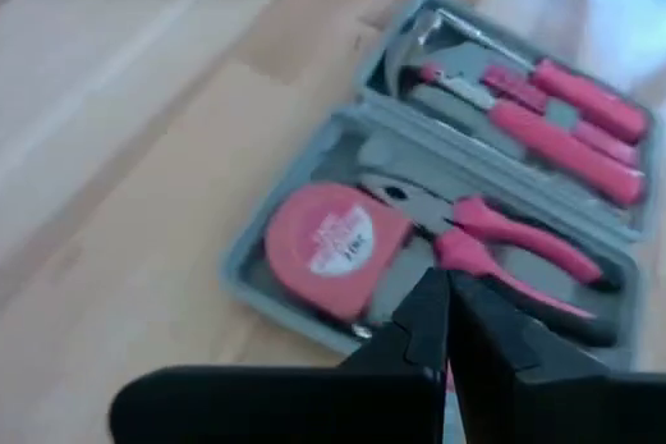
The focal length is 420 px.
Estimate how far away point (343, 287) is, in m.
0.199
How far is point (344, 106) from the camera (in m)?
0.257
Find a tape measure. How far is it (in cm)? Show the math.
Position in the image: (336, 233)
Endpoints: (276, 212), (383, 274)
Span in the image = sqrt((383 - 276)^2 + (274 - 212)^2) = 124 px
Actual span: about 6.1 cm
Distance from the camera = focal length * actual span / span in the image = 420 * 6.1 / 124 = 20.7 cm
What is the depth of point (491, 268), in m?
0.224
